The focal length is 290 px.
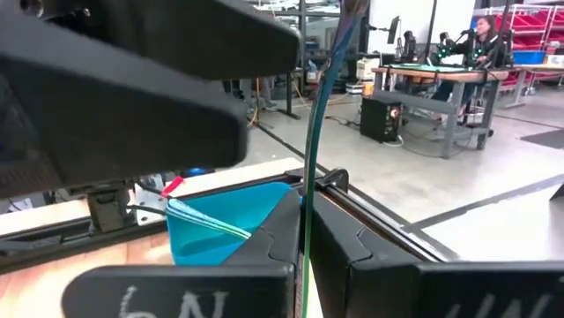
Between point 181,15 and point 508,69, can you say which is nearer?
point 181,15

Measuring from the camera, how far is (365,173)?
2.638 m

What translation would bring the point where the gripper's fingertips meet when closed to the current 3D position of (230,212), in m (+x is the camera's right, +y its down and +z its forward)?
(-0.089, 0.070, 0.340)

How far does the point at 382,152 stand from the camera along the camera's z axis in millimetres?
3133

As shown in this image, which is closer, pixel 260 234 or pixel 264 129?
pixel 260 234

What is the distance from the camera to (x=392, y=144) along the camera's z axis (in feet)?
11.038

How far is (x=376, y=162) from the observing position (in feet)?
9.508

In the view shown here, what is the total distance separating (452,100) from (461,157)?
59.6 cm

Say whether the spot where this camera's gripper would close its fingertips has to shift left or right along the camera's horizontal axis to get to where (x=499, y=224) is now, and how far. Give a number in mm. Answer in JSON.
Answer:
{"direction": "right", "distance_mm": 1419}

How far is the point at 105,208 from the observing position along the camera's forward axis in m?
0.415

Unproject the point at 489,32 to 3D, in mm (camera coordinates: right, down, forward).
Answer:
(2201, -1298, 2973)

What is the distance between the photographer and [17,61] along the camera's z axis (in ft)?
0.139

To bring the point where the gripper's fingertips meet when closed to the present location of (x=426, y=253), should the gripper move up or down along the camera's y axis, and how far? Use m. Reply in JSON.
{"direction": "down", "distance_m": 0.111}

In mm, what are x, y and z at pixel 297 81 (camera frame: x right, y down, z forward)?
(312, -1364, 5269)

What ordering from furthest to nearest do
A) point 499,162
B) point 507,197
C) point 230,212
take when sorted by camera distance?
point 499,162 → point 507,197 → point 230,212

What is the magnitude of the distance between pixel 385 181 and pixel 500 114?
3.337 metres

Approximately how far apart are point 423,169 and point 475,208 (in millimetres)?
721

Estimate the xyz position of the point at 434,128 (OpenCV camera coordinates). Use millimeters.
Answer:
(1933, -345, 3578)

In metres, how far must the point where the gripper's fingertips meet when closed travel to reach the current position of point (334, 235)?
0.038

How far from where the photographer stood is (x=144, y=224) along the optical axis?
444 mm

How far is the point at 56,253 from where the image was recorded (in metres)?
0.399

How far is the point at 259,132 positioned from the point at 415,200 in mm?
2275

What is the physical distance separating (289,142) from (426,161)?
150.2 cm

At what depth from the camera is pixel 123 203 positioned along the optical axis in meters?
0.436

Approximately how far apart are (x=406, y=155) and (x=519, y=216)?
121.7 centimetres

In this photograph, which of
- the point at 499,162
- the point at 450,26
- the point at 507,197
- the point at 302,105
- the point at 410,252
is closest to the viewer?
the point at 410,252

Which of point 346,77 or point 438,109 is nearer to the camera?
point 438,109
